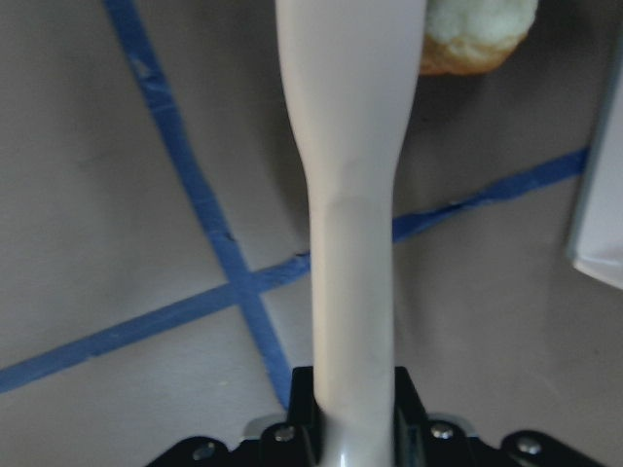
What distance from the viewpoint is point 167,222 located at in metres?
0.178

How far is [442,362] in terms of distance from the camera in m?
0.200

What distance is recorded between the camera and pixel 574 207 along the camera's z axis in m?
0.186

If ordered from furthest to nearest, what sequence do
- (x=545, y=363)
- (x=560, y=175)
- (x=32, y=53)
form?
(x=545, y=363) > (x=560, y=175) > (x=32, y=53)

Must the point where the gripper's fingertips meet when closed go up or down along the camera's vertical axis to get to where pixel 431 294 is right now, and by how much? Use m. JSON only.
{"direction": "up", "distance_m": 0.032}

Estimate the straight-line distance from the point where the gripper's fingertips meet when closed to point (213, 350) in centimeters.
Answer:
6.4

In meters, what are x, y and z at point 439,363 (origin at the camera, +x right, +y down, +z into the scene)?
(0.056, 0.057, 0.201)

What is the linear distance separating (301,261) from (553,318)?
0.375ft

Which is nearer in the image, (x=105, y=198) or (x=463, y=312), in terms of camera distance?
(x=105, y=198)

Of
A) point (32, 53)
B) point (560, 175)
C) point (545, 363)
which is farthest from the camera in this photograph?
point (545, 363)

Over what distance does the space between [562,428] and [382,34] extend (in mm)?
202

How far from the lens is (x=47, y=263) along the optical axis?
179mm

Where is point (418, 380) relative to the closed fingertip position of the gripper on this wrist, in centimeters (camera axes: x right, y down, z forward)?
(3.4, 0.8, 4.2)

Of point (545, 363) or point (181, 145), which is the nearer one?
point (181, 145)

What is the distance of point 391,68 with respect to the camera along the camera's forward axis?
0.369 feet

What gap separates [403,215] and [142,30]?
0.119 meters

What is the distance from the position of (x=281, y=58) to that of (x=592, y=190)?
14.1 cm

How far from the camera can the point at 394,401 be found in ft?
0.440

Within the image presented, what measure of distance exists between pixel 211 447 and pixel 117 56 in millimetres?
135

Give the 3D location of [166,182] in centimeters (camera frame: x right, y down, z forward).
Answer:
(-5.7, -2.0, 17.4)

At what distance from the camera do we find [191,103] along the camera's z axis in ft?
0.548

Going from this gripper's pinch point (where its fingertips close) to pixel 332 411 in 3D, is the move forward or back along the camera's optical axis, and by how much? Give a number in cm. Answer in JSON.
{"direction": "back", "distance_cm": 3.2}

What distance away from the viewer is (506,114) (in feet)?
0.573

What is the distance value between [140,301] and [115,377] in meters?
0.038

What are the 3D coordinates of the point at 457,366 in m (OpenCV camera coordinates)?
(0.064, 0.058, 0.201)

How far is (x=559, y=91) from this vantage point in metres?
0.173

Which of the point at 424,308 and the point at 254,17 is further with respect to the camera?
the point at 424,308
